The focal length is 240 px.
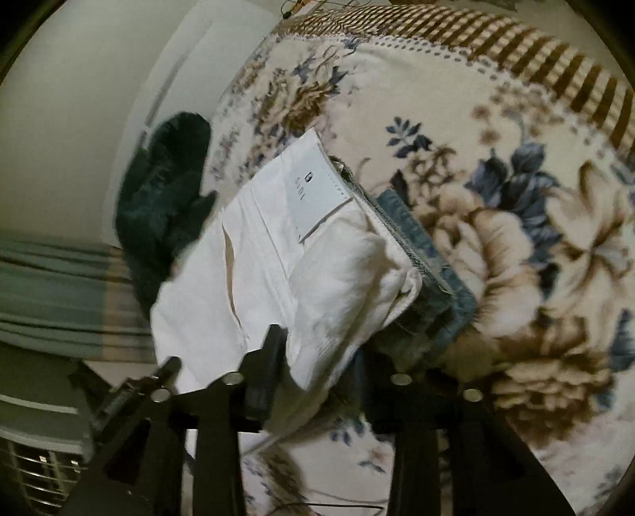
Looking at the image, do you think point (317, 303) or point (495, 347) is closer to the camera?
point (317, 303)

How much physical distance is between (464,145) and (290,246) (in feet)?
0.84

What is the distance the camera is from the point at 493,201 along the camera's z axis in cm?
21.1

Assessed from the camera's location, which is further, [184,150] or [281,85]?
[184,150]

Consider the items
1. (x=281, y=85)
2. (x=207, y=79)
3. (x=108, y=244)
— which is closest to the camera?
(x=281, y=85)

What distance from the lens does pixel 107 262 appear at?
1.50 m

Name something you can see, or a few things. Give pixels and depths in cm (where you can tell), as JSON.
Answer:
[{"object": "bedspread", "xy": [516, 158]}, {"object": "pants", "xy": [277, 254], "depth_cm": 16.0}, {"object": "wire grille", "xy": [35, 464]}]

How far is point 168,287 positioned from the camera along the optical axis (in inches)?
10.97

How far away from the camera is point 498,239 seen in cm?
20.5

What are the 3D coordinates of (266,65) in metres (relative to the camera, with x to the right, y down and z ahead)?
(-0.211, -0.865, 0.749)

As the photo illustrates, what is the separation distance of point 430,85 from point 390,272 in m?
0.36

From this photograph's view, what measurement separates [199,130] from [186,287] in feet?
4.17

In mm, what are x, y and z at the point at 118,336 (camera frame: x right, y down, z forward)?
(-1427, 478, 1285)

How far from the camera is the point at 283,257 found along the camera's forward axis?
15.4 centimetres

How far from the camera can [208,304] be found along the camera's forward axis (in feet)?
0.70

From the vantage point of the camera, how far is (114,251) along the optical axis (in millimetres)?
1591

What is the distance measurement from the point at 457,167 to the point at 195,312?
0.34 m

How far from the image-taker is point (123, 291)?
150.0 cm
